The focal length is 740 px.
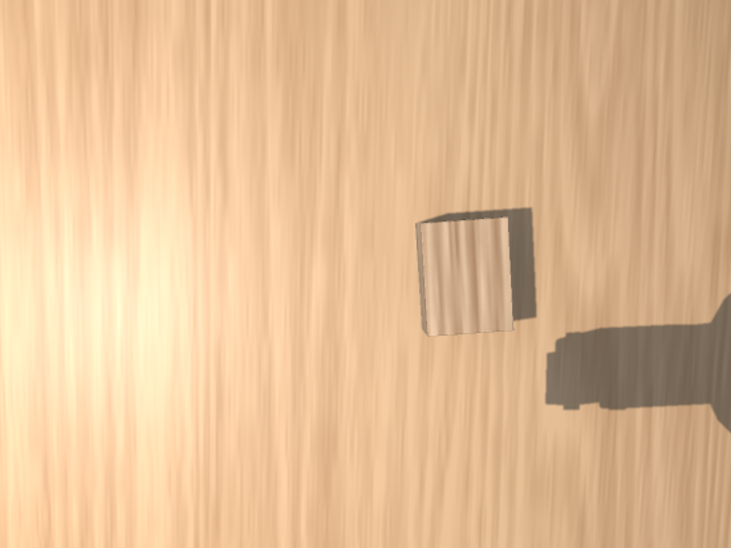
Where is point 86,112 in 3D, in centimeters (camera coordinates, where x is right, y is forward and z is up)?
(-14.8, 39.1, 8.6)

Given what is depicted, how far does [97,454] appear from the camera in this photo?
40.3 centimetres

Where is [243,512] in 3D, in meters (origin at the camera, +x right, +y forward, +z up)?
(-0.069, 0.408, -0.134)

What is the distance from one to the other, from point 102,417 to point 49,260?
9.0 cm

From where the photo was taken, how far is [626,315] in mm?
407

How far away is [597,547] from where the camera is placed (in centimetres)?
41.5

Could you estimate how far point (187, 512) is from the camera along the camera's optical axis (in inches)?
16.01

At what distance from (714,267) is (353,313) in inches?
7.83

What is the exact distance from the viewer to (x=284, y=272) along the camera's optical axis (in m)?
0.400

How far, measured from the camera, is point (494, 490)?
0.411 metres

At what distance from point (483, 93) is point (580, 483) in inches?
8.75

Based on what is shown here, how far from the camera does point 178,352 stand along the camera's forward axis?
15.78 inches

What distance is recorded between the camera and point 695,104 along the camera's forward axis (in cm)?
40.1
